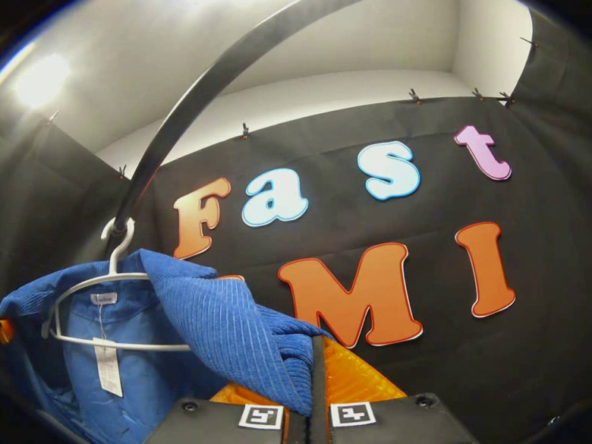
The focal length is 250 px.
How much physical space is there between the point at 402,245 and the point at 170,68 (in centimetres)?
218.3

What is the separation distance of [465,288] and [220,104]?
2.22 m

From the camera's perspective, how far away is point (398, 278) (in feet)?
2.01

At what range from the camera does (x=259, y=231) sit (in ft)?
2.67

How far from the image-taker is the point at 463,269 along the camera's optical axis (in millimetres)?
563

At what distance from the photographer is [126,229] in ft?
0.90

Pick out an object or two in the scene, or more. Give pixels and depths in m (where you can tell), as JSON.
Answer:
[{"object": "hanger", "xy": [114, 277]}, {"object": "jacket", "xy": [225, 325]}, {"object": "curved rail", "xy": [203, 90], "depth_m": 0.113}]

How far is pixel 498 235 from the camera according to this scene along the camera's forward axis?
56.3cm

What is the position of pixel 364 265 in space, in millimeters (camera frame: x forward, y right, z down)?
(658, 195, 138)

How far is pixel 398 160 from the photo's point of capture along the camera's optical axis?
0.78 m

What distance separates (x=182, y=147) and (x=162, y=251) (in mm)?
1136

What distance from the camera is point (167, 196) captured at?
3.437 feet

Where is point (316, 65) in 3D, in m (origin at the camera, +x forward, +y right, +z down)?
(1.655, 0.163, -1.505)

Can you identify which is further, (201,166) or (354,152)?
(201,166)

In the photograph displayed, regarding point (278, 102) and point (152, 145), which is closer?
point (152, 145)

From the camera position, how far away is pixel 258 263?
0.76 m

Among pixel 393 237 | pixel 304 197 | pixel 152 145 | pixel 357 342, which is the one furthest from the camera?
pixel 304 197

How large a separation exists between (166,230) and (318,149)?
743mm
